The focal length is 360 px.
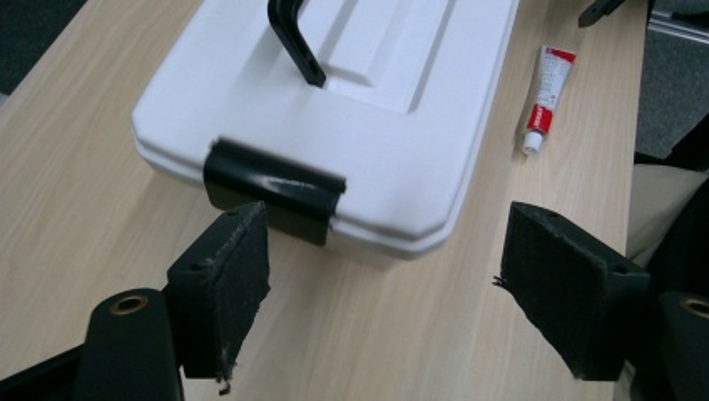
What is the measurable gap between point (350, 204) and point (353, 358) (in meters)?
0.163

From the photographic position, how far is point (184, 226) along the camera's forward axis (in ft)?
1.038

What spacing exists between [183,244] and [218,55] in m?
0.178

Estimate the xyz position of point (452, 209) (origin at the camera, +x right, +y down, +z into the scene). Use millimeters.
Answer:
(46, 4, 173)

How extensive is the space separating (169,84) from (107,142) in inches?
8.22

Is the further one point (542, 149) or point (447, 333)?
point (542, 149)

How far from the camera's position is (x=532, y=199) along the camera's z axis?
323 mm

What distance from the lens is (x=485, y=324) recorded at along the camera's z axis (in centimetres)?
28.7

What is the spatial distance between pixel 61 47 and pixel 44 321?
0.948 feet

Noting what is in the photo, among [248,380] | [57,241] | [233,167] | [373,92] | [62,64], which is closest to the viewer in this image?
[233,167]

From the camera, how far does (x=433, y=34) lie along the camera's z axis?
0.210 meters

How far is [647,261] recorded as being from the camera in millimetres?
381

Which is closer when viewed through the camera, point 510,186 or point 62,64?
point 510,186

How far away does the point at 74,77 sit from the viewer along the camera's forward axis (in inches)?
14.78

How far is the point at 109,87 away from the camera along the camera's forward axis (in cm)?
37.1

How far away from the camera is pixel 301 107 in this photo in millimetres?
187

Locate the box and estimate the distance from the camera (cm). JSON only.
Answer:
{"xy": [351, 109], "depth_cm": 18.7}

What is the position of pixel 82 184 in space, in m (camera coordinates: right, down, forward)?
(-0.252, -0.015, 0.333)
